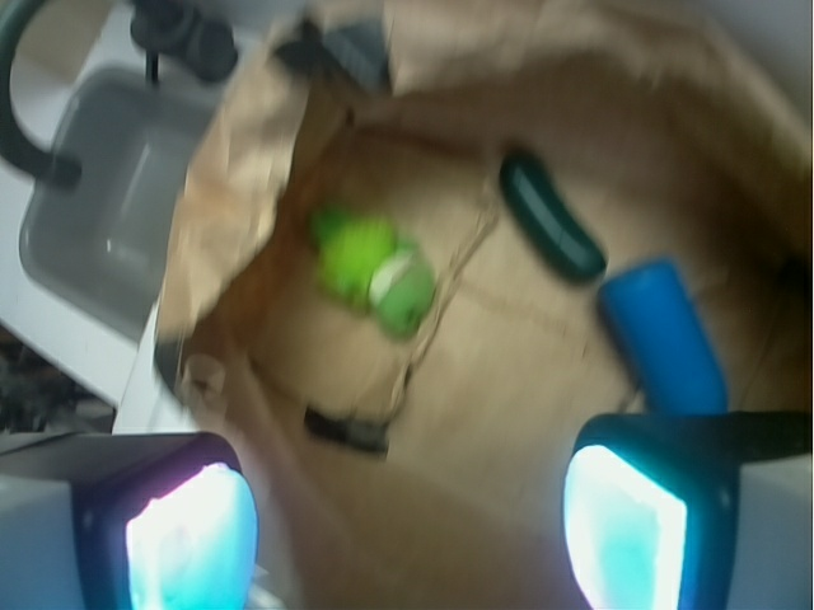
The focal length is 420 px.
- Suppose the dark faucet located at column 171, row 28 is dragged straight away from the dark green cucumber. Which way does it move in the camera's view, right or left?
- left
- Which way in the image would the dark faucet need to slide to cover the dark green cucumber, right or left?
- right
